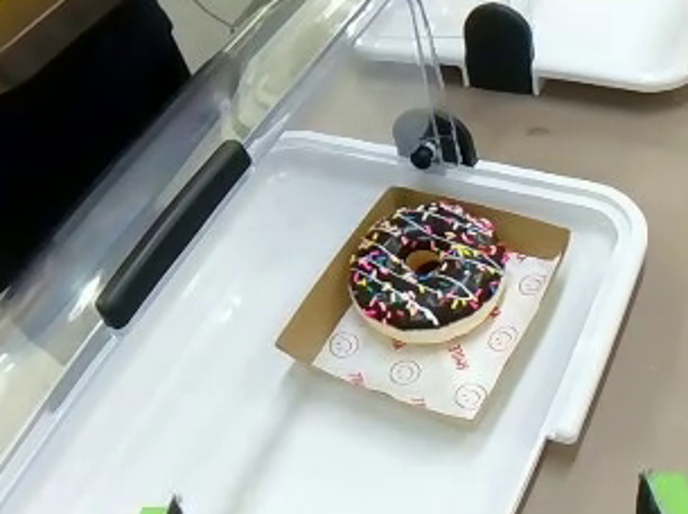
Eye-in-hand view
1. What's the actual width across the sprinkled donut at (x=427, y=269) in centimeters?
9 cm
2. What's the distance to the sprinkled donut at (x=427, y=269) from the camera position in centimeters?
48 cm
